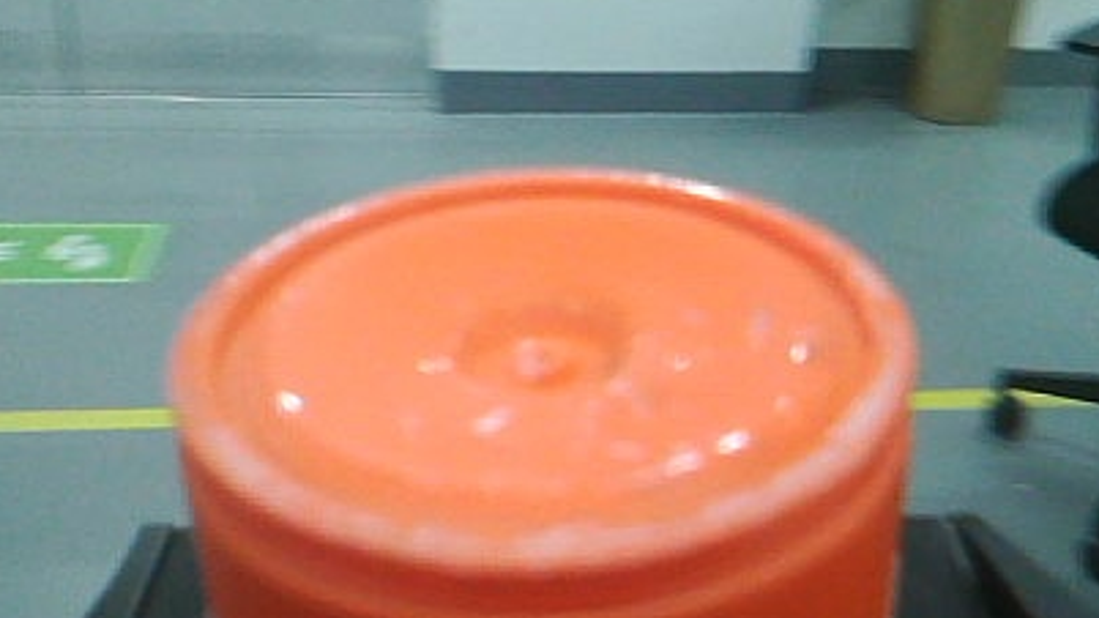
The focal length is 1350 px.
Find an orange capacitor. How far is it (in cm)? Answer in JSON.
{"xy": [545, 537], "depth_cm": 6.6}
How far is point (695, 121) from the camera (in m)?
3.37
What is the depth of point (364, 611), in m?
0.07
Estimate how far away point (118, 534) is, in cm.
178.7
